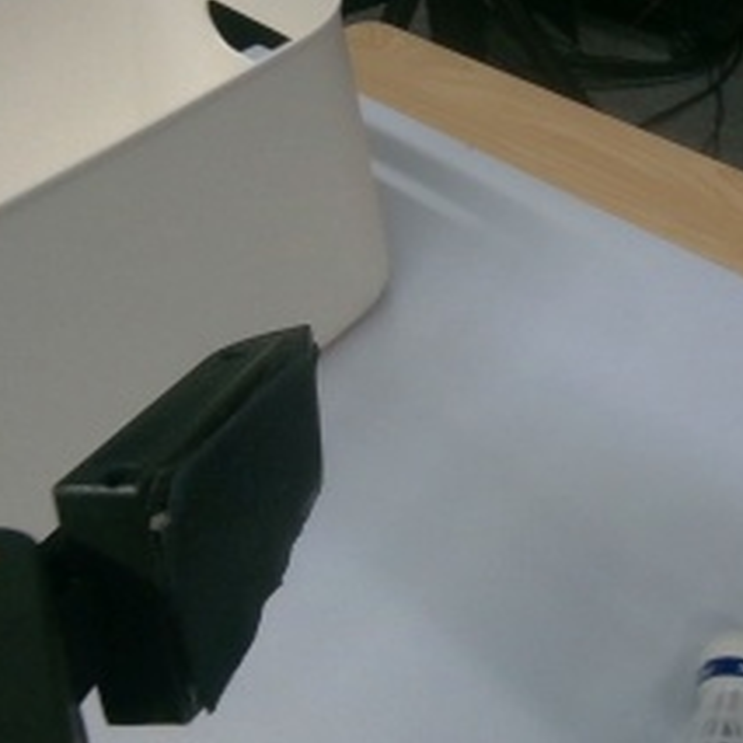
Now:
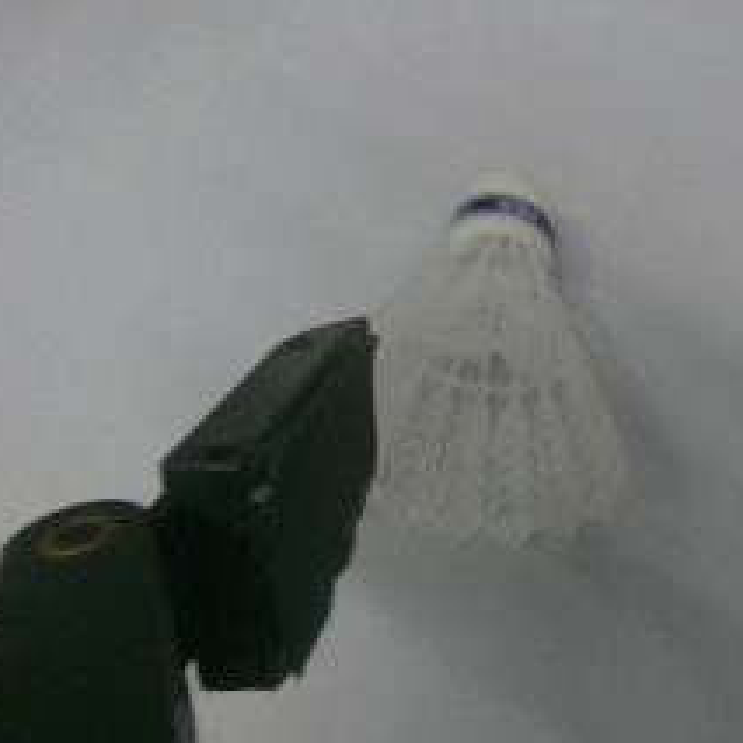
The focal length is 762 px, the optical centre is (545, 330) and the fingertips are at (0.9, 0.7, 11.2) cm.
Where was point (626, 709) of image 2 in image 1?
out of view
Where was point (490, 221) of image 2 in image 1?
[736, 681]
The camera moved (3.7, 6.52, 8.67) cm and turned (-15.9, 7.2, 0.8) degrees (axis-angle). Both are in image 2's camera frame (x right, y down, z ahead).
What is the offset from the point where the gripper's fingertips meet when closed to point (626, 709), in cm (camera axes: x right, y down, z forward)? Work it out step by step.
Match in image 1: out of view, so can't triangulate
Depth by eye ≈ 15.7 cm
Right of the camera = (x - centre x) × depth / focal length = (626 - 545) × 15.7 / 762 = 1.7 cm
Down from the camera = (y - centre y) × depth / focal length = (709 - 330) × 15.7 / 762 = 7.8 cm
Offset = (right, down, depth) - fingertips = (1.7, 7.8, 15.7) - (0.9, 0.7, 11.2) = (0.8, 7.1, 4.5) cm
Is that point where the fingertips would close? no
